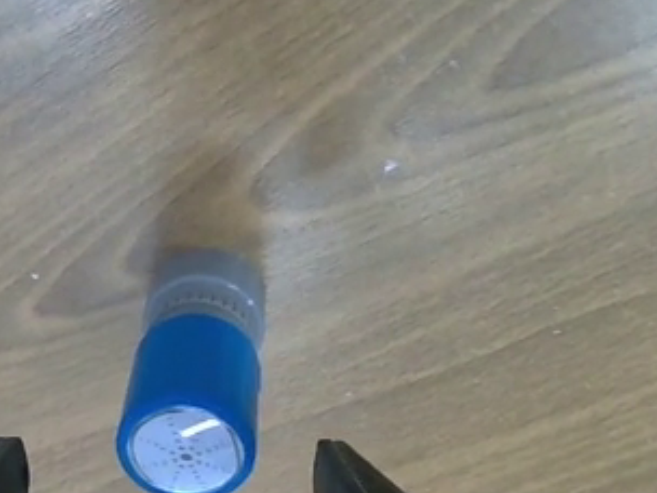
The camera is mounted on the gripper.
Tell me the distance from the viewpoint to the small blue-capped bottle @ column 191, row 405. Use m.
Around 0.154 m.

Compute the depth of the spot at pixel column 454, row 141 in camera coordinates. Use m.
Around 0.198 m.

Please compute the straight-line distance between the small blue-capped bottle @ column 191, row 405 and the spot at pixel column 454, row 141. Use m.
Around 0.086 m.

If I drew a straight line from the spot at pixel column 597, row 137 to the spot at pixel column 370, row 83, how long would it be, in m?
Around 0.052 m.

